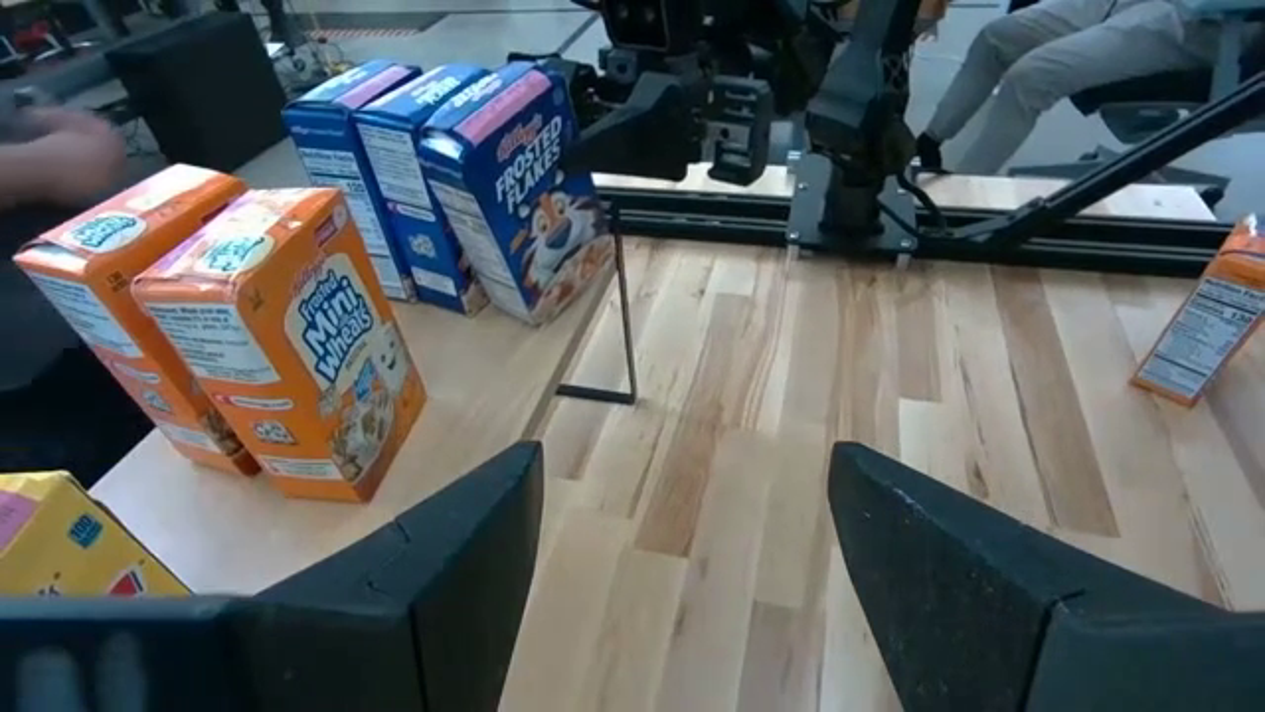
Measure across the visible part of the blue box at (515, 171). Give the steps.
True size ≈ 12.9 cm
Opposite edges: (472, 85), (576, 294)
Size in the image = √((576 − 472)² + (294 − 85)²) = 233 px
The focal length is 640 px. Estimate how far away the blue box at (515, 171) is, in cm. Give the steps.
Distance = focal length × true size / size in the image = 640 × 12.9 / 233 = 35.4 cm
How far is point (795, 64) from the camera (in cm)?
44.2
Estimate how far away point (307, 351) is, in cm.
24.3
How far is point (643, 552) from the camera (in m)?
0.42
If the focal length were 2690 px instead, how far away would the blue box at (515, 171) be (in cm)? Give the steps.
Distance = focal length × true size / size in the image = 2690 × 12.9 / 233 = 148.9 cm
